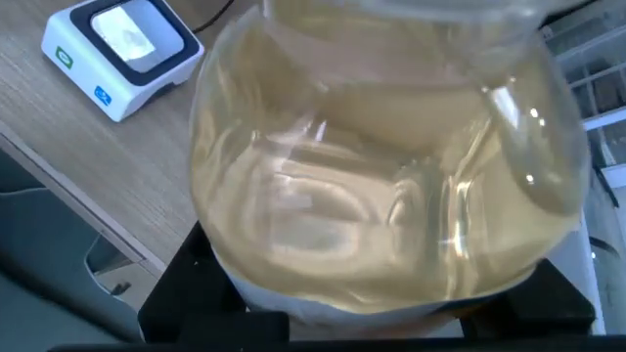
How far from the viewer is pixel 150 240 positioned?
1.102 feet

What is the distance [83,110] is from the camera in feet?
1.06

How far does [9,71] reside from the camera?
294mm

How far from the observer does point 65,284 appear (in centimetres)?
83.3

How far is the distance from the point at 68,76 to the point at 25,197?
29.00 inches

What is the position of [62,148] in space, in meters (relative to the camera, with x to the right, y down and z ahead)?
(-0.249, -0.026, 0.306)

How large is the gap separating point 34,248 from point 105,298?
0.22 meters

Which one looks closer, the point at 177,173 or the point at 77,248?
the point at 177,173

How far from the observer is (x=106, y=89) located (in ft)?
1.02

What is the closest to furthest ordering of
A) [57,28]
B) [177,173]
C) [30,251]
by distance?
[57,28]
[177,173]
[30,251]

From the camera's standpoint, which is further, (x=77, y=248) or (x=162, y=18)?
(x=77, y=248)

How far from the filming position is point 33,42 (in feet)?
1.02

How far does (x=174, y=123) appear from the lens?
38.3cm

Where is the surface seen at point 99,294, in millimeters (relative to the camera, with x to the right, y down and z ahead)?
(-606, 336, 874)

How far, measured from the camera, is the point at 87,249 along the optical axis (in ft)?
2.89

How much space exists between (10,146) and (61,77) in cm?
8.2

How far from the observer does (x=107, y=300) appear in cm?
88.2

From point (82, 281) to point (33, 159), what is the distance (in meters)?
0.74

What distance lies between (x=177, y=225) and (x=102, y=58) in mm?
185

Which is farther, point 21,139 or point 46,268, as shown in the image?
point 46,268

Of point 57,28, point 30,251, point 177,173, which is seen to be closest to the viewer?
point 57,28

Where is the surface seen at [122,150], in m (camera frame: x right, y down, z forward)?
(-0.209, -0.027, 0.340)
